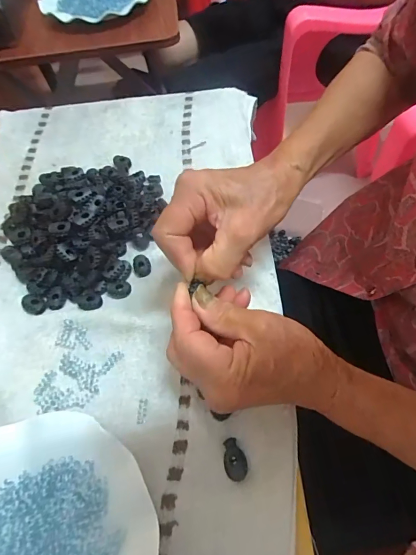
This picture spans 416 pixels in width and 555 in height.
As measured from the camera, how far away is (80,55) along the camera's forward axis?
56.9 centimetres

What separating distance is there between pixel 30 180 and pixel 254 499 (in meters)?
0.421

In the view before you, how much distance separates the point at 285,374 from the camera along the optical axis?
247 mm

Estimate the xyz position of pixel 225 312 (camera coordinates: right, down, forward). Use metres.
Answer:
(0.014, 0.023, 0.275)

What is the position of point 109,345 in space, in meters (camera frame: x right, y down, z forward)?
(-0.088, 0.059, 0.360)

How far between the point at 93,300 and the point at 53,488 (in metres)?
0.151

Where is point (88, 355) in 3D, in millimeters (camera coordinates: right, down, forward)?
(-105, 67, 359)

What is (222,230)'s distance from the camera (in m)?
0.257

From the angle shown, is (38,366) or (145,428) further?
(38,366)

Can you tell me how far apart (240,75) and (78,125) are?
417 millimetres

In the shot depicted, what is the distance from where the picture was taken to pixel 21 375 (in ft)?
1.153

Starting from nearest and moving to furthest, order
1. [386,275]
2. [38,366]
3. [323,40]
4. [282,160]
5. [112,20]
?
[282,160] → [386,275] → [38,366] → [112,20] → [323,40]

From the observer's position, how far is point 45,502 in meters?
0.298

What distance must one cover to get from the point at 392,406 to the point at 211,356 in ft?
0.430

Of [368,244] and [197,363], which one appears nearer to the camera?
[197,363]

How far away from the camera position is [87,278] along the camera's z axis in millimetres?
380

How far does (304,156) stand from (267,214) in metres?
0.068

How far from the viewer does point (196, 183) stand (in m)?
0.257

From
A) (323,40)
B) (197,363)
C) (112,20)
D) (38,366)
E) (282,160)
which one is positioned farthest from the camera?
(323,40)

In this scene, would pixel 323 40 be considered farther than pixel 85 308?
Yes

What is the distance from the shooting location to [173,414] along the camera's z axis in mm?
327

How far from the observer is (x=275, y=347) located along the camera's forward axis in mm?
247

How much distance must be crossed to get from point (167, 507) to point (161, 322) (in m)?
0.141
